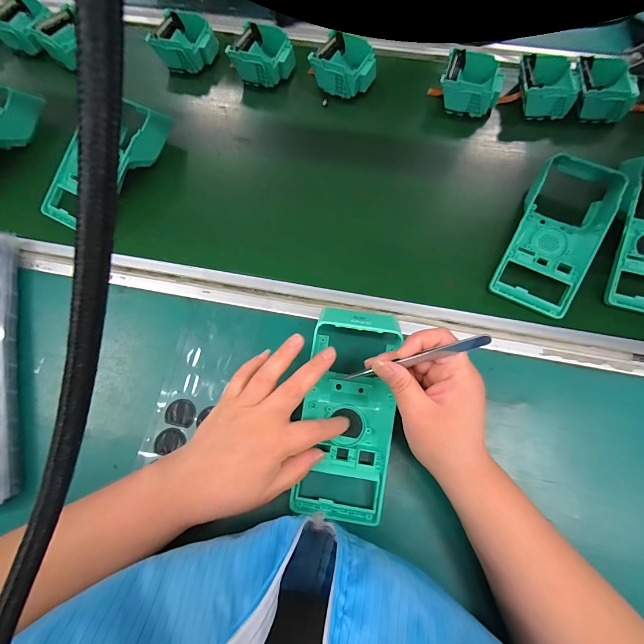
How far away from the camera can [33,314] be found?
14.71 inches

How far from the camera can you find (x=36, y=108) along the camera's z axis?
44.1 cm

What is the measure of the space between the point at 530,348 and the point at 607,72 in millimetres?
418

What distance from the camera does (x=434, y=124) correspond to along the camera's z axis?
0.478 m

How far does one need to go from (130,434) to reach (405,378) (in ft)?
0.885

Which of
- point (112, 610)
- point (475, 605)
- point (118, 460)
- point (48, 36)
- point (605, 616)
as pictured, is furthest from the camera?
point (48, 36)

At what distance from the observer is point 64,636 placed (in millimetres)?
166

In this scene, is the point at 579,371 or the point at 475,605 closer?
the point at 475,605

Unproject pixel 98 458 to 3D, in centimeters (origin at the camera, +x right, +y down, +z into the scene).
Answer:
(-21.5, 13.1, 32.0)

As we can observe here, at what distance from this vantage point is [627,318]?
36.6 centimetres

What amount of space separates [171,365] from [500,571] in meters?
0.334

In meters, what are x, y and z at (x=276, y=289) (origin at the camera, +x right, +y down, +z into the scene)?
(-0.052, -0.037, 0.375)

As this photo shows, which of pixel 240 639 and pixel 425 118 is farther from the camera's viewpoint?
pixel 425 118

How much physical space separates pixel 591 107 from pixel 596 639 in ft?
1.842

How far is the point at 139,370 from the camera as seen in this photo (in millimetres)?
344

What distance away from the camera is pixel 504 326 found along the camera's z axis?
0.358 m

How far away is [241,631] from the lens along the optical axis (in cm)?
16.1

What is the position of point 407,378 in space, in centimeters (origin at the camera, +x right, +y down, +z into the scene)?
(6.8, 4.5, 26.2)

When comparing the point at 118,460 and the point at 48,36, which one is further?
the point at 48,36

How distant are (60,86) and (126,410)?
1.798 ft

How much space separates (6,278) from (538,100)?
2.236ft

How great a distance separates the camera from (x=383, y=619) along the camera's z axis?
17.3 centimetres

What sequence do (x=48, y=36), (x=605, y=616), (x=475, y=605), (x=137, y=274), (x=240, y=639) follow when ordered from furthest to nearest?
(x=48, y=36)
(x=137, y=274)
(x=475, y=605)
(x=605, y=616)
(x=240, y=639)
